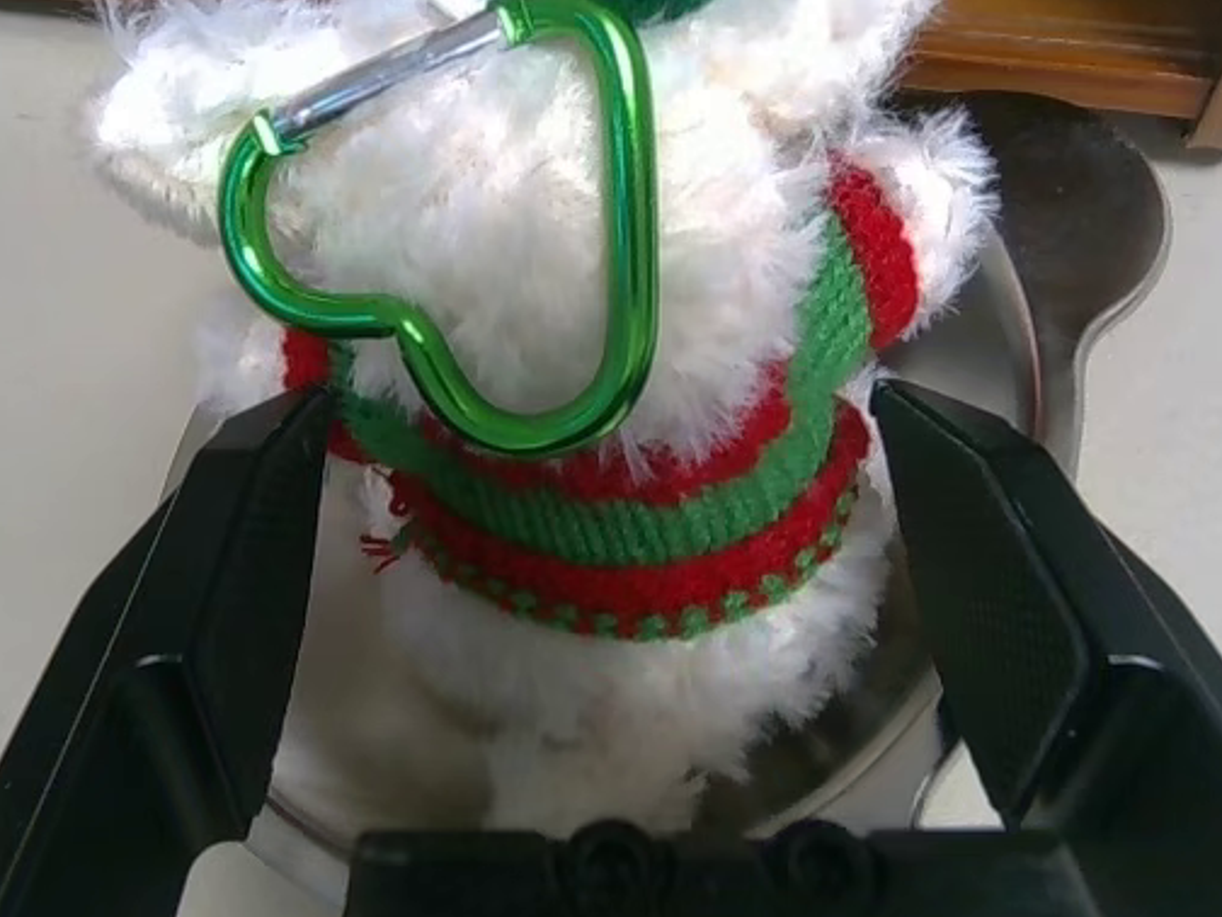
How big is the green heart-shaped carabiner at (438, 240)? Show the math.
True span: about 3.7 cm
Edges: (438, 32), (438, 416)
Span in the image = 416 - 32 = 384 px
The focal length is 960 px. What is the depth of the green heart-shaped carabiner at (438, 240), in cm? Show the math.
Depth = focal length * true span / span in the image = 960 * 3.7 / 384 = 9.2 cm
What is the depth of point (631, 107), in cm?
8.5
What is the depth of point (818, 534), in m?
0.12
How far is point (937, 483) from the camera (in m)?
0.09
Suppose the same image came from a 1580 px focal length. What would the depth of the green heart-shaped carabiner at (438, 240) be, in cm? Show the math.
Depth = focal length * true span / span in the image = 1580 * 3.7 / 384 = 15.2 cm
